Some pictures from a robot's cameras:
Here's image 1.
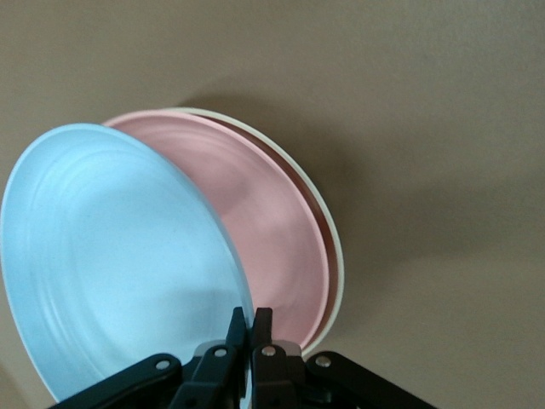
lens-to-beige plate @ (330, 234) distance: 207 mm.
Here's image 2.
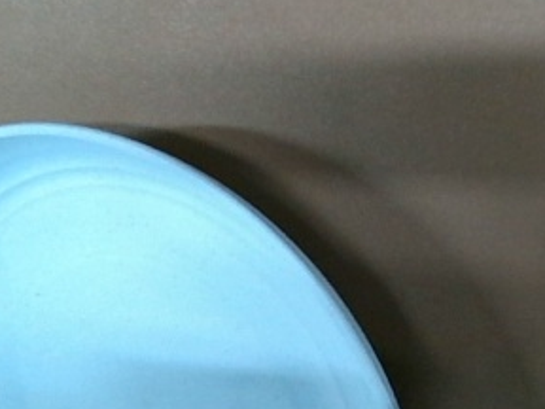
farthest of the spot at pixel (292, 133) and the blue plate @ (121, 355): The blue plate @ (121, 355).
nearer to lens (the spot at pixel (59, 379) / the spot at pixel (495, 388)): The spot at pixel (495, 388).
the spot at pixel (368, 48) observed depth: 176 mm.
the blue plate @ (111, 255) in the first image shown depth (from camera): 210 mm.
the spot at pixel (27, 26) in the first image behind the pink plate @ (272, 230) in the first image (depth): 35 mm.
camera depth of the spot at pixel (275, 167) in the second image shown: 197 mm.
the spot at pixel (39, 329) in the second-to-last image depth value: 221 mm.
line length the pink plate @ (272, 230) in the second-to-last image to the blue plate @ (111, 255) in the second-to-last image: 105 mm.
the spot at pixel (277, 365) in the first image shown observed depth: 108 mm.
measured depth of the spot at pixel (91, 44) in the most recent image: 218 mm.
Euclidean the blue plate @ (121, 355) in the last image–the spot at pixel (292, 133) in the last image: 90 mm.
